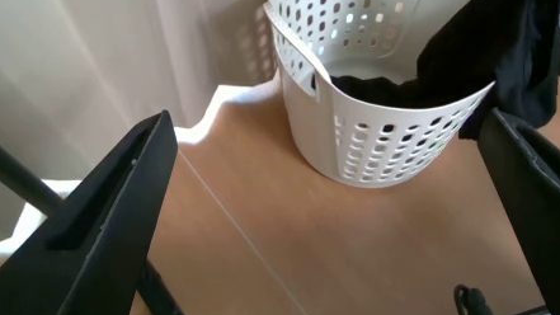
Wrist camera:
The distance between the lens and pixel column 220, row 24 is 74.5cm.
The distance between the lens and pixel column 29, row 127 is 61.2cm.
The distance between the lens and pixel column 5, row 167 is 35.9cm.
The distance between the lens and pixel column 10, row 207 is 73.0cm.
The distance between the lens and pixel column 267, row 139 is 86.6cm.
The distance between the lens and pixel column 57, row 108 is 61.4cm.
